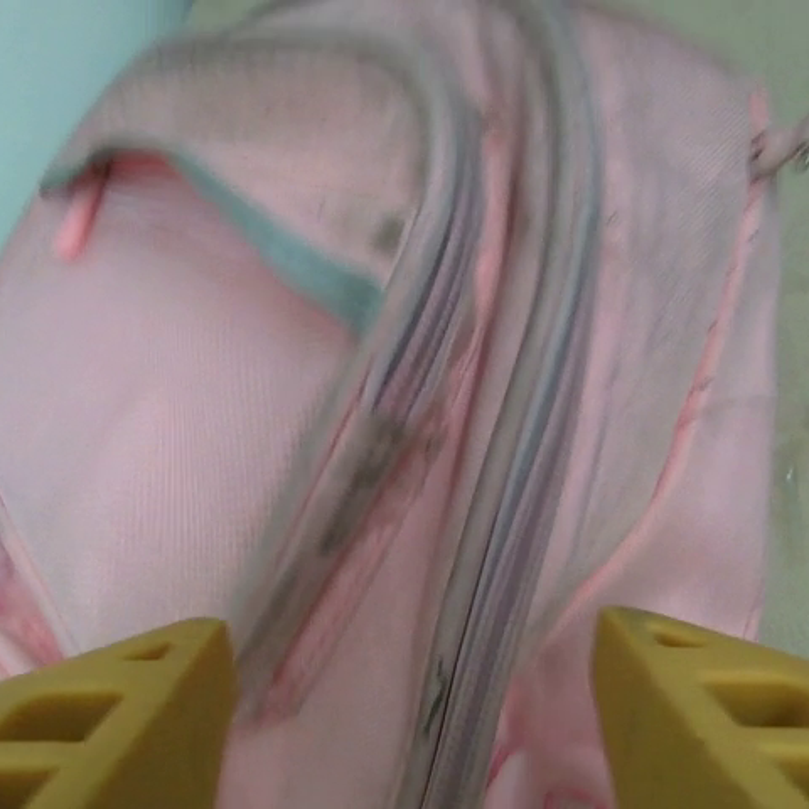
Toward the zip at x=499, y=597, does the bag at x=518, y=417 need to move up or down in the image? Down
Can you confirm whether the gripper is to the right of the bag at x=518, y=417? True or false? False
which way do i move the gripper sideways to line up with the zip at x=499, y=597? Right
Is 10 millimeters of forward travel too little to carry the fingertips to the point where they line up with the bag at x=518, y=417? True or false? True
